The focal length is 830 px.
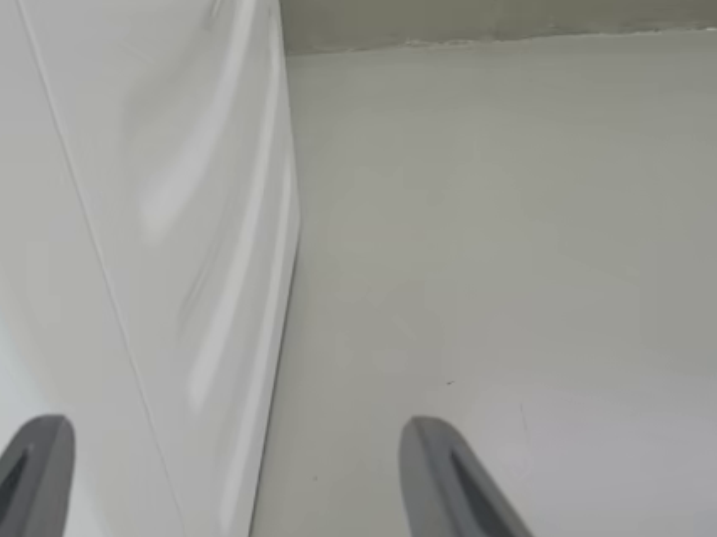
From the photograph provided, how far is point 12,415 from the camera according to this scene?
0.708 ft

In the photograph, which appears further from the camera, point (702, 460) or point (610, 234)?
point (610, 234)

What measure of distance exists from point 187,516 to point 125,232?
0.145m

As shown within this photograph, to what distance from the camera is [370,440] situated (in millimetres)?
573

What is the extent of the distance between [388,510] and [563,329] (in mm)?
212

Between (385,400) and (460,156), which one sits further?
(460,156)

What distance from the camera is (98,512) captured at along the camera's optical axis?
0.247 m

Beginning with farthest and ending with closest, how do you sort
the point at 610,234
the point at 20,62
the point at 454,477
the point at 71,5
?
the point at 610,234 > the point at 71,5 > the point at 20,62 > the point at 454,477

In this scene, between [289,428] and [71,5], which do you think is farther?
[289,428]

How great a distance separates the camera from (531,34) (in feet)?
3.353

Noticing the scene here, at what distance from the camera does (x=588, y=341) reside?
0.642 meters

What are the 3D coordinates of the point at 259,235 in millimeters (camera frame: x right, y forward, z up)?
(-64, 528, 20)

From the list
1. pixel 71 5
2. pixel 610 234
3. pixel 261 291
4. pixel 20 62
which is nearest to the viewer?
pixel 20 62

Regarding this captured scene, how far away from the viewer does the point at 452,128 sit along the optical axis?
88.6 centimetres

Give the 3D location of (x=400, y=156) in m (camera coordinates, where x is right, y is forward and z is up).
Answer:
(0.037, 0.852, 0.107)

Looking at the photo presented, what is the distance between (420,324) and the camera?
0.663 metres

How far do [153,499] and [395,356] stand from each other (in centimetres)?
35.4

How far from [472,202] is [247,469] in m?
0.384

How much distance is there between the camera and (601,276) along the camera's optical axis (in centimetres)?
70.0

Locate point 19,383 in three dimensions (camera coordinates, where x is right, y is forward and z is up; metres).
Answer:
(-0.091, 0.208, -0.030)

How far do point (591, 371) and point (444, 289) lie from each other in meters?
0.135

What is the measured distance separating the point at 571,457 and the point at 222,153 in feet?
1.007

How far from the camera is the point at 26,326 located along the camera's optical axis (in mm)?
199
